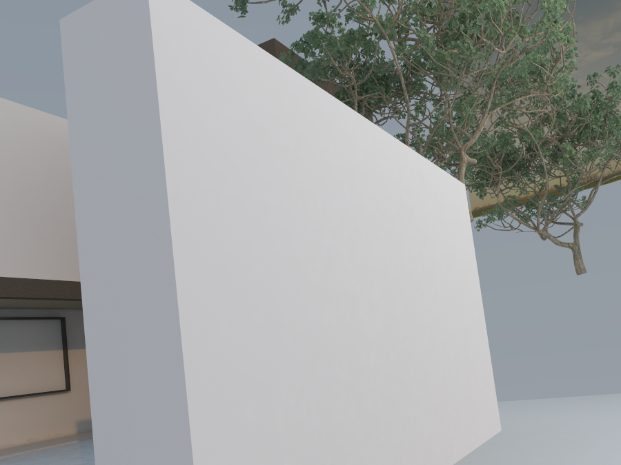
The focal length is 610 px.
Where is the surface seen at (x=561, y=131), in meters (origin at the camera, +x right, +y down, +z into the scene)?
(5.36, -2.14, 13.29)

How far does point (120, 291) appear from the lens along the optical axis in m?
2.26

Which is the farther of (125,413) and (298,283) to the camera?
(298,283)

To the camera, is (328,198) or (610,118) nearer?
(328,198)

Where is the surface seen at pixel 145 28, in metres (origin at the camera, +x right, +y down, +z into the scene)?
(-0.61, -0.75, 2.33)

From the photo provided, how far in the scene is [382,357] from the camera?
3.51 metres

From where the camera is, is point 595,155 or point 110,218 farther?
point 595,155

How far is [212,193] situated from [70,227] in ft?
31.7

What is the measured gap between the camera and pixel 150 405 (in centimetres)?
212

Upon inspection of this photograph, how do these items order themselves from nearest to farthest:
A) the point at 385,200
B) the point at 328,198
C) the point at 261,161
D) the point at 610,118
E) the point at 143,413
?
the point at 143,413 < the point at 261,161 < the point at 328,198 < the point at 385,200 < the point at 610,118

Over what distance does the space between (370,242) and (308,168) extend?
0.74m

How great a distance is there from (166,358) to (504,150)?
11585 mm

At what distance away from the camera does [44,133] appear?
11.2 m

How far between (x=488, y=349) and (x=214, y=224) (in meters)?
3.97

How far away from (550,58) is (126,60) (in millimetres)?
8058

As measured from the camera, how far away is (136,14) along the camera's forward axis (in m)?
2.37

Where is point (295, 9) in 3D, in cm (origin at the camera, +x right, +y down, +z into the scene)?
(-16, -247, 708)

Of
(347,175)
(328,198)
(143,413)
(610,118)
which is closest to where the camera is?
(143,413)

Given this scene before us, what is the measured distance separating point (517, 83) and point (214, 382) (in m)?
11.4

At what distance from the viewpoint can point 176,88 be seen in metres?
2.37

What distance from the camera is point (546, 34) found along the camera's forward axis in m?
7.88

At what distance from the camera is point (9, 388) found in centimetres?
942

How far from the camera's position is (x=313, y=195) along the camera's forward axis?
3.16 m
